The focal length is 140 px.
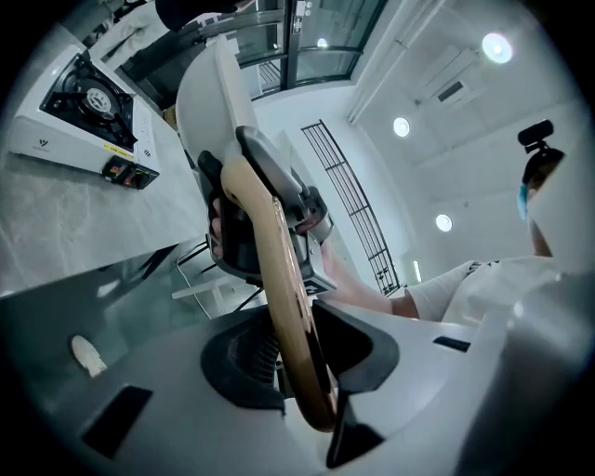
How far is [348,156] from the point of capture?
3871 mm

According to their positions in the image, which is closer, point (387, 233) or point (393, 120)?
point (393, 120)

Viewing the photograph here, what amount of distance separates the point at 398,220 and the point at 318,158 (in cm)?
340.1

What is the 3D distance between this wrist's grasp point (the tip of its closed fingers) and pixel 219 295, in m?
0.960

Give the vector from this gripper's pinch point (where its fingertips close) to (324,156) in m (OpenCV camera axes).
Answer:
(0.822, -2.418, 3.663)

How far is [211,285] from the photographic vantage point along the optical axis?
810 millimetres

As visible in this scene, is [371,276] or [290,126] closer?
[290,126]

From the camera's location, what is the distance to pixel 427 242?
3.984m

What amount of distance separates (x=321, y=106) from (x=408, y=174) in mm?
3395

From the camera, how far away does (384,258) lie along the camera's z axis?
4.227 m

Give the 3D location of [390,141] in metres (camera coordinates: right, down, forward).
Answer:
(2.906, -2.970, 3.416)

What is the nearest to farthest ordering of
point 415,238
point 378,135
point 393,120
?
1. point 393,120
2. point 378,135
3. point 415,238

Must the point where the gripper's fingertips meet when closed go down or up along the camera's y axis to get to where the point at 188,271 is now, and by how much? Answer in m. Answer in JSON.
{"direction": "down", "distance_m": 0.293}

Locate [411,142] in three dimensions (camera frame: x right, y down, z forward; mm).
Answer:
(3241, -2668, 2871)

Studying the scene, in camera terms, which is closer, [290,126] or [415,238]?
[290,126]

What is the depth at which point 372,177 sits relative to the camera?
158.37 inches

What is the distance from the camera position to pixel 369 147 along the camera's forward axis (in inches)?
155.35

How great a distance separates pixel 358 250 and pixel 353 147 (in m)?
3.299

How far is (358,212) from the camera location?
4.005 m

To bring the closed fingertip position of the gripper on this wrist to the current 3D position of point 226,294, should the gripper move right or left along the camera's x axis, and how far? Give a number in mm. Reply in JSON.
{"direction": "left", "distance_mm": 949}

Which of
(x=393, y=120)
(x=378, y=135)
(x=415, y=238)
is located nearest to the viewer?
(x=393, y=120)

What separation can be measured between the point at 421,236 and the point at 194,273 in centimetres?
627.5

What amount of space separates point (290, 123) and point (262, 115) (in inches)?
38.65

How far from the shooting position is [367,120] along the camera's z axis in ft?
11.241

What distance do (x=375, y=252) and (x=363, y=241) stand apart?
0.583m

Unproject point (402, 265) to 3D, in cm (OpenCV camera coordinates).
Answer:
(388.3, 105.7, 443.2)

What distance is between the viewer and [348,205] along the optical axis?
155.55 inches
